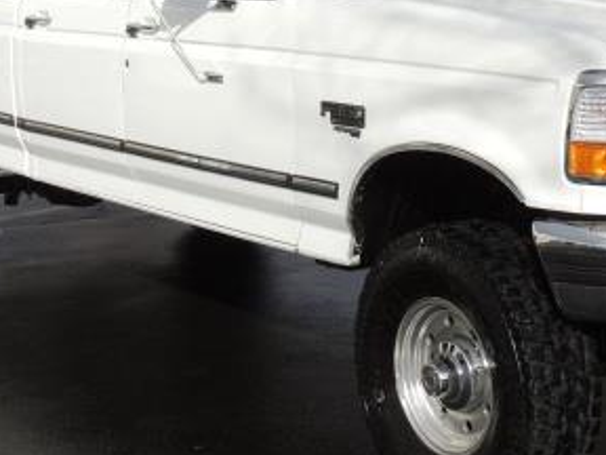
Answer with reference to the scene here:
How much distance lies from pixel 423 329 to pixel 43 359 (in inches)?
93.2

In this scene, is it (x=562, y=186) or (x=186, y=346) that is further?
(x=186, y=346)

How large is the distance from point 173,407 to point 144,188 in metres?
0.86

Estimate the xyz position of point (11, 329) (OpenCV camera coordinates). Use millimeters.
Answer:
(-1328, 462, 6878)

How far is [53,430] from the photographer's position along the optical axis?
5.37 meters

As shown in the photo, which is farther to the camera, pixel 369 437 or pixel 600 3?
pixel 369 437

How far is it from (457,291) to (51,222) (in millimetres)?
5900

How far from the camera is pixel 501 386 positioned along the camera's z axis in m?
4.11

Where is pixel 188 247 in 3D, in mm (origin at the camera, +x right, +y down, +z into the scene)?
(-661, 113, 8597)

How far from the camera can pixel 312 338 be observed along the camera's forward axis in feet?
21.3

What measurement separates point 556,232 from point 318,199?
43.5 inches

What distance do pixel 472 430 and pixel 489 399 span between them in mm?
177

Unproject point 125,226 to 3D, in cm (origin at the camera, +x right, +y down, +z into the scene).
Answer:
(-112, -1, 941)

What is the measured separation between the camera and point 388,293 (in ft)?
14.7

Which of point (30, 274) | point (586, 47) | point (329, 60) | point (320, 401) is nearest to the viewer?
point (586, 47)

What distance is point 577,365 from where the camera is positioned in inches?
160

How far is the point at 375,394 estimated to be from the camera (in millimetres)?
4601

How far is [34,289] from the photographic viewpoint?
7700 mm

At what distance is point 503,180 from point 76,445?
2.00 m

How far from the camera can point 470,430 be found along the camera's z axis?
14.5 ft

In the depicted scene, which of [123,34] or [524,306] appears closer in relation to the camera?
[524,306]

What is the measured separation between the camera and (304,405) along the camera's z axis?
18.1ft

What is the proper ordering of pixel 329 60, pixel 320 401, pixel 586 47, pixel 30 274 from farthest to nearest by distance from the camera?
1. pixel 30 274
2. pixel 320 401
3. pixel 329 60
4. pixel 586 47
